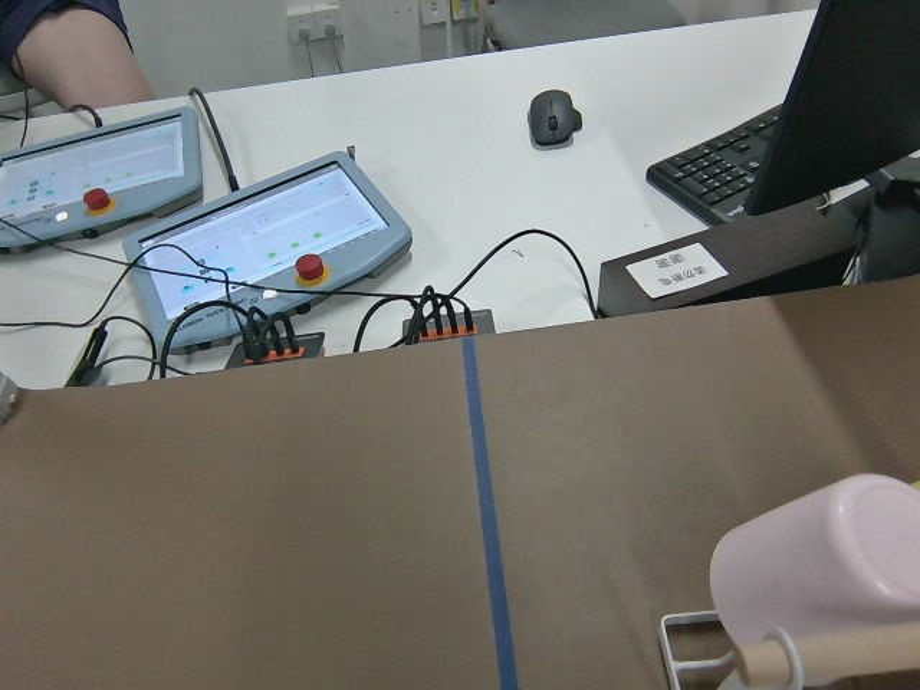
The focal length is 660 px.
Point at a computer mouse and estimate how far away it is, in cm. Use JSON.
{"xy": [554, 118], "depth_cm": 88.2}
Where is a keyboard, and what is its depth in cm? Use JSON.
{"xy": [707, 178], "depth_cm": 78.6}
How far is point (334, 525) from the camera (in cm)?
44.8
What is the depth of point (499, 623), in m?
0.397
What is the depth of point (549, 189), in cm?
82.9
